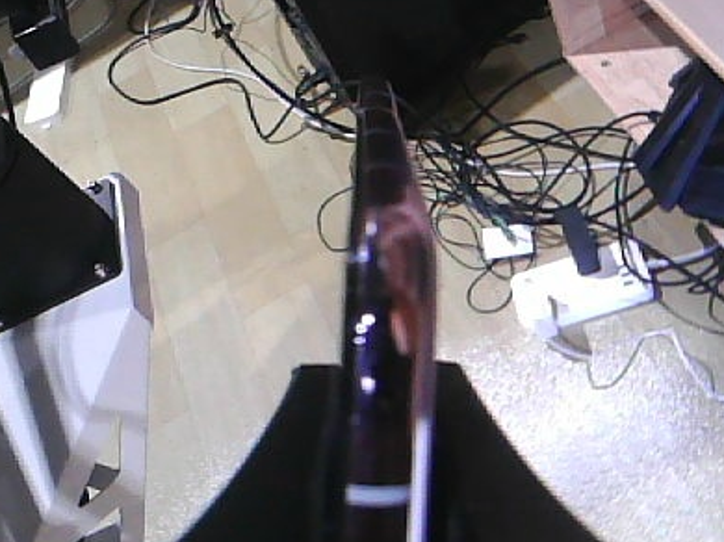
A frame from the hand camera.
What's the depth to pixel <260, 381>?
140.5 centimetres
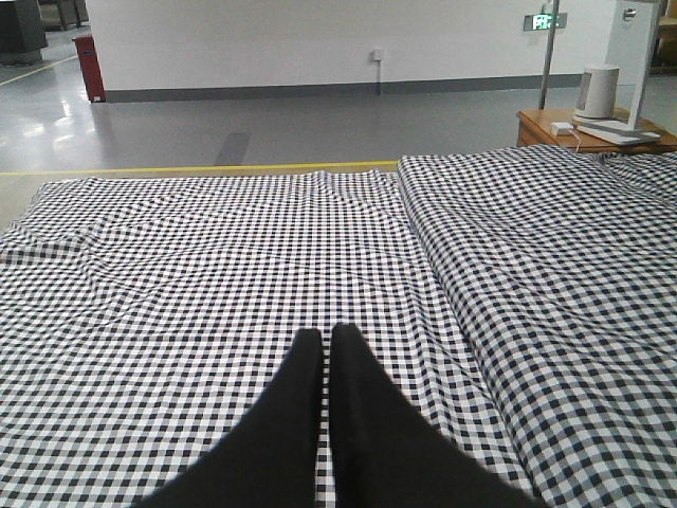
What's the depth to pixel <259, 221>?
123.5 centimetres
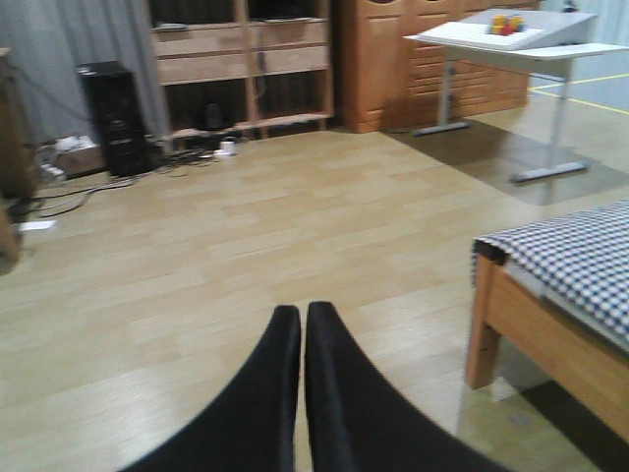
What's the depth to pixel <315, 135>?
355.6 centimetres
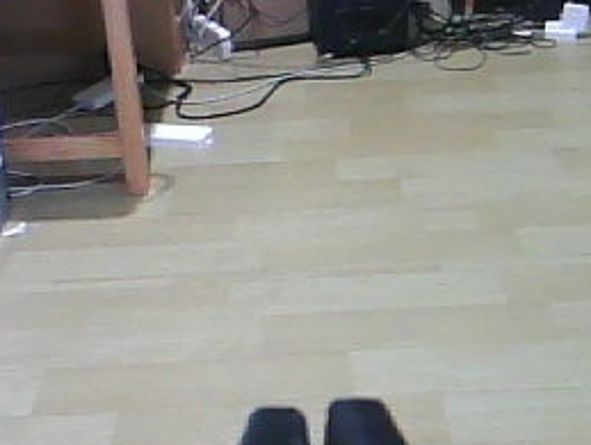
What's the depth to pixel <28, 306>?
198.5 centimetres
